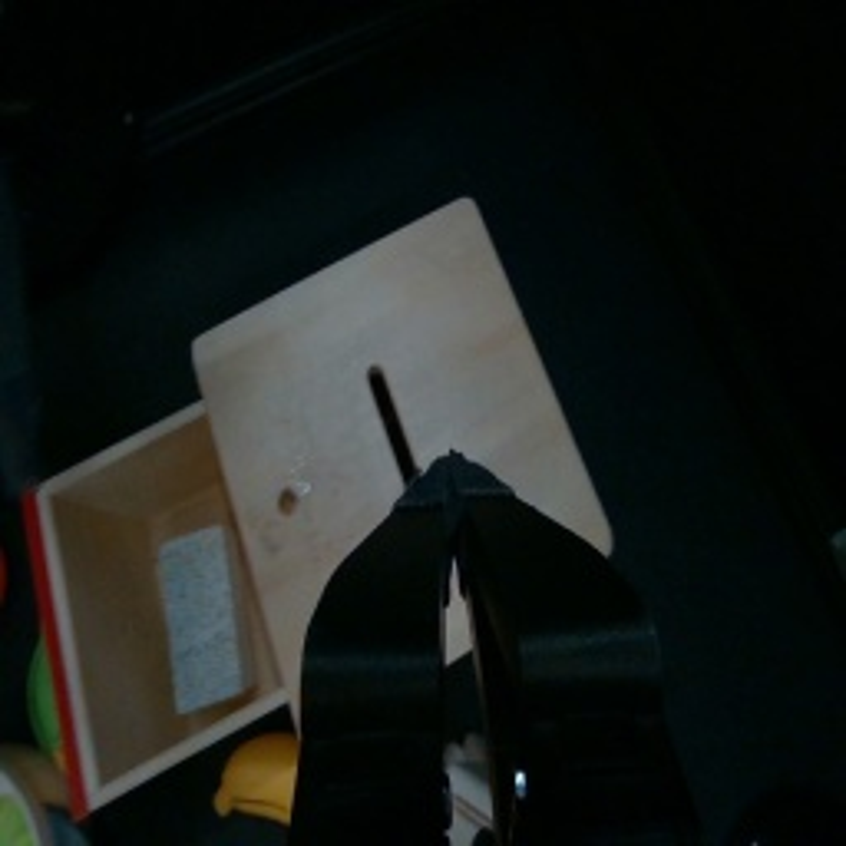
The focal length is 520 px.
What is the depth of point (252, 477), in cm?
22.9
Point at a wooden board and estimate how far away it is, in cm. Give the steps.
Location: (431, 305)
Endpoints: (234, 517), (548, 386)
Span in pixels = √((548 − 234)² + (517 − 386)²) = 340 px
True span ≈ 14.8 cm
Distance from the camera = focal length × true span / span in pixels = 520 × 14.8 / 340 = 22.6 cm
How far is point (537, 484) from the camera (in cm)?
23.2
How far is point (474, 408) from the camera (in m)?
0.239
